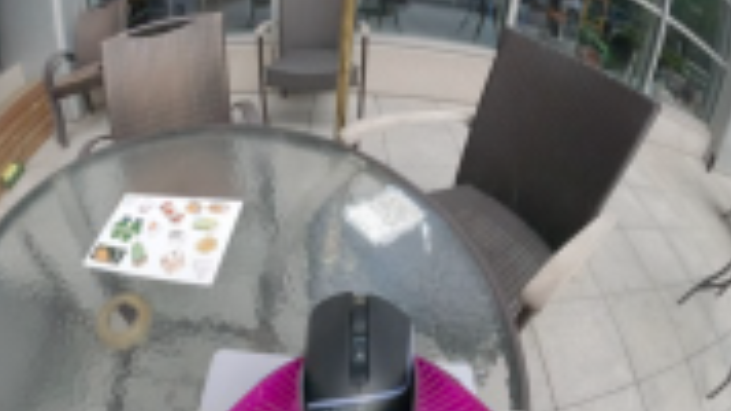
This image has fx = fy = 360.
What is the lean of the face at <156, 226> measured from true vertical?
about 90 degrees
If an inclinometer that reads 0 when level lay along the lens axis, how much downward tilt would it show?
about 40 degrees
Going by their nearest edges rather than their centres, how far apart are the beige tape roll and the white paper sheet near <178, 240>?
about 3 cm
